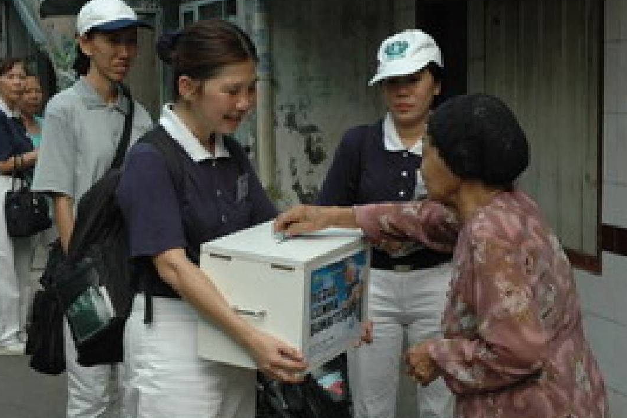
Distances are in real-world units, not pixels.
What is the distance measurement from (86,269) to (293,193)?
4494 millimetres

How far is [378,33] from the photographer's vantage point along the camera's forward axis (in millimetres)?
7103

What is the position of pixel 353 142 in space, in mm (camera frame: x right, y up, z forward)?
(158, 265, 3925)

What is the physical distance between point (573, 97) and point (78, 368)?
2823 millimetres

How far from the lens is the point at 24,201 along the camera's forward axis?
633cm

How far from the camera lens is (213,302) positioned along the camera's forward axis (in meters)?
2.59

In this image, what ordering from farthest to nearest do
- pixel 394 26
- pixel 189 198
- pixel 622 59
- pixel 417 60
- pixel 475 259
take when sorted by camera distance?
pixel 394 26 > pixel 622 59 > pixel 417 60 > pixel 189 198 > pixel 475 259

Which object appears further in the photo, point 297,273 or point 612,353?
point 612,353

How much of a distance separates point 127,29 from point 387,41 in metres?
1.02

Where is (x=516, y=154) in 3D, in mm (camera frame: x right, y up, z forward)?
(489, 131, 2374)

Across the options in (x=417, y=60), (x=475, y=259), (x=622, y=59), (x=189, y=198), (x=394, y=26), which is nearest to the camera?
(x=475, y=259)

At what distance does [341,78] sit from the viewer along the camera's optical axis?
7.36 metres

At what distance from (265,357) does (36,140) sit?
4.53 m

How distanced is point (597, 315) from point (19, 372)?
11.9 ft

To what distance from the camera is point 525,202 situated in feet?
8.03

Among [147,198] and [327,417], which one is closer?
[147,198]

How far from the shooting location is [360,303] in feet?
9.68

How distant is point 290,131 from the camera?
7.46 metres

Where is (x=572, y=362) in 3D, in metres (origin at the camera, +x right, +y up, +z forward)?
(0.64, -0.38, 2.43)

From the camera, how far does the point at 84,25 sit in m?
3.86

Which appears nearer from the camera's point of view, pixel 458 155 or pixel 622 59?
pixel 458 155

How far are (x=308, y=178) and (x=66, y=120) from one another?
12.4ft

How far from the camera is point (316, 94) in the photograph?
24.2 ft
